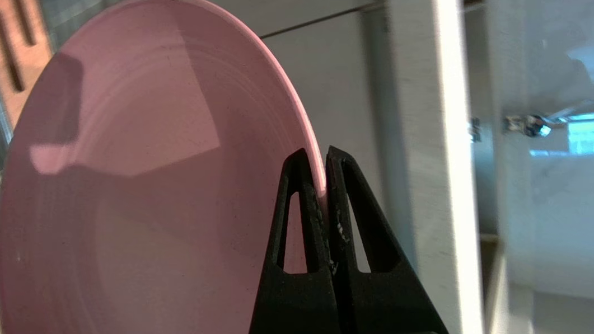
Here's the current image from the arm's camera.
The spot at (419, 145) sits 13 inches from the camera.
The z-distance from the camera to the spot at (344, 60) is 13 inches.
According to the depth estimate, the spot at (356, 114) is 14 inches from the camera.
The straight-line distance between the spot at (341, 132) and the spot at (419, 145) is 3 inches.
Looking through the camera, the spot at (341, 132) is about 14 inches away.
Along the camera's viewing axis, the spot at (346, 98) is 14 inches out.
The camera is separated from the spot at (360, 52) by 13 inches.
